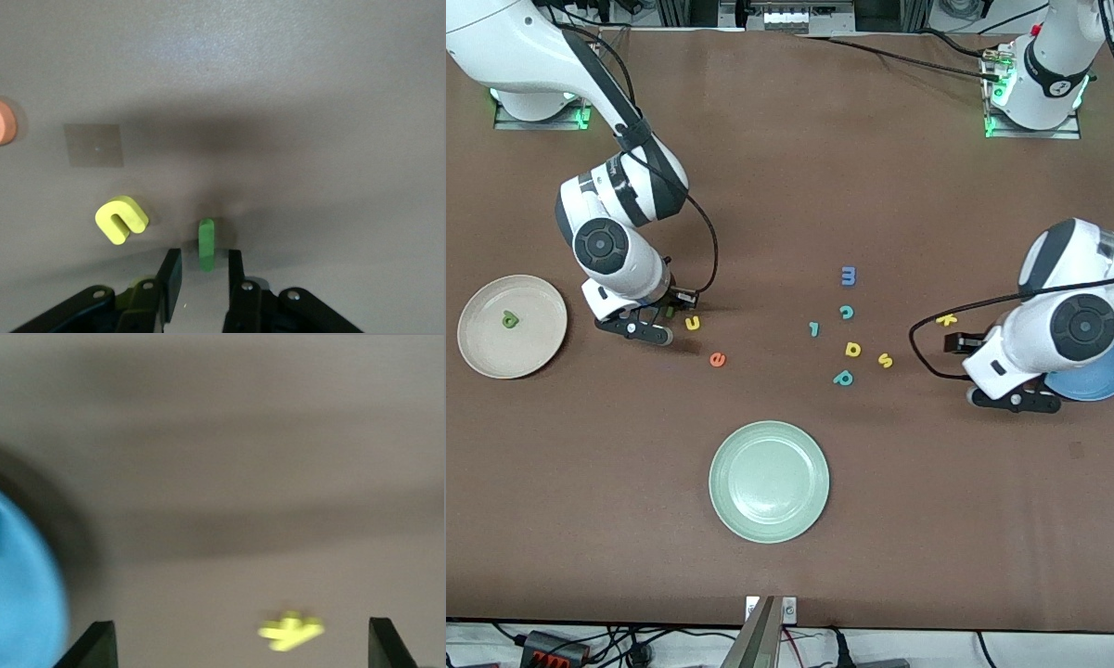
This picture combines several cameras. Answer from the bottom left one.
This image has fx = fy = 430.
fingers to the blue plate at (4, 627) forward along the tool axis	0.103 m.
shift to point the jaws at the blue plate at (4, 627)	0.162 m to the left and 0.051 m down.
